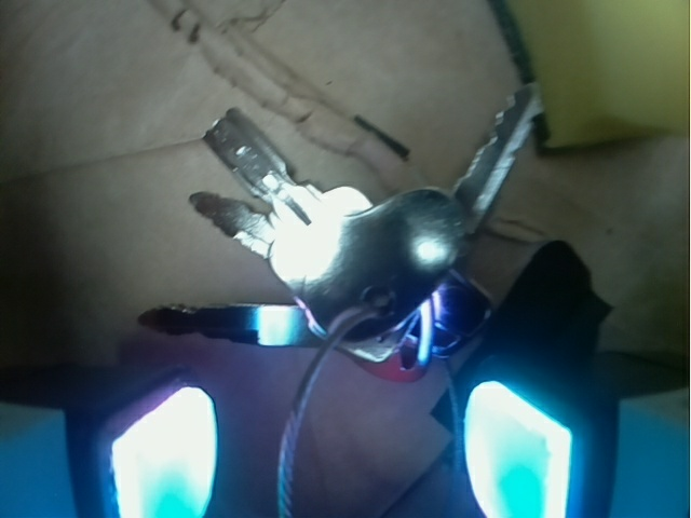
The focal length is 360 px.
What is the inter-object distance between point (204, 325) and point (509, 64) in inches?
3.41

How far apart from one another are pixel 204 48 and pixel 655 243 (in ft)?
0.365

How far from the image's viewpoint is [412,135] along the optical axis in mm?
75

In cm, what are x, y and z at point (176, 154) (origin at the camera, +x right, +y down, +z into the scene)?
(-3.1, -2.2, 7.2)

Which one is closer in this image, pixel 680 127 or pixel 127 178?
pixel 680 127

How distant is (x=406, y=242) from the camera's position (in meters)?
0.064

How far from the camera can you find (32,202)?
72mm

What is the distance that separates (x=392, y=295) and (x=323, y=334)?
0.050ft

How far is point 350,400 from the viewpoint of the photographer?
8.0cm

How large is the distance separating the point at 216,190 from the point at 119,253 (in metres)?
0.025

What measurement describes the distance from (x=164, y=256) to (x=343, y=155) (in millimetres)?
43

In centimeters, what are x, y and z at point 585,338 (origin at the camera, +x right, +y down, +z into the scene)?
(6.0, 1.7, 8.0)

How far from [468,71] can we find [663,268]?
0.067 meters

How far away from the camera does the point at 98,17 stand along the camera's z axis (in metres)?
0.067

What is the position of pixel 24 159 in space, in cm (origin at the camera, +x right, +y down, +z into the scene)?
(-6.5, -2.2, 7.0)

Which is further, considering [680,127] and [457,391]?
[457,391]

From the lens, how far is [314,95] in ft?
0.235

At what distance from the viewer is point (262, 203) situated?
0.071 m

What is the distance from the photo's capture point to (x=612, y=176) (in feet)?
0.256

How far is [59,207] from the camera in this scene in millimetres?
72

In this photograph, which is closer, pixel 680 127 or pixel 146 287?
pixel 680 127
